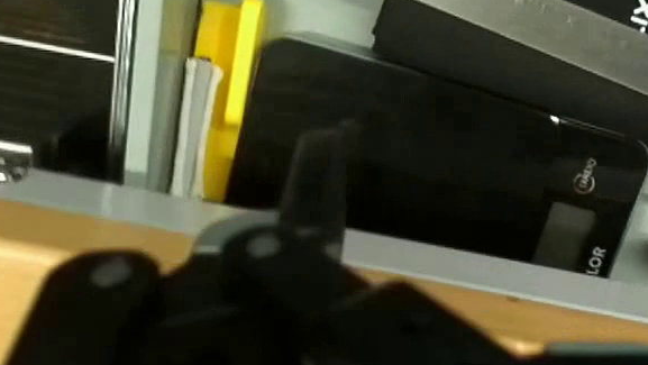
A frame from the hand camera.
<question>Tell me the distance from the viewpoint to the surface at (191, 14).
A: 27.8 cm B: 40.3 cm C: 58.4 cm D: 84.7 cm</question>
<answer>B</answer>
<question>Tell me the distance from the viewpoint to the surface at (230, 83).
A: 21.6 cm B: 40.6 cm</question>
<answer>B</answer>
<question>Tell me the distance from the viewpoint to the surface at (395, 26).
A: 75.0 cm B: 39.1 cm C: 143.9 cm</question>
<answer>B</answer>
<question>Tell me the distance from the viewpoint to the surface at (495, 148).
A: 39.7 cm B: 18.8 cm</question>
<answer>A</answer>
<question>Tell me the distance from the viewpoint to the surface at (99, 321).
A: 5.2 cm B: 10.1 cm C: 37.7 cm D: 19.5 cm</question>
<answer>B</answer>
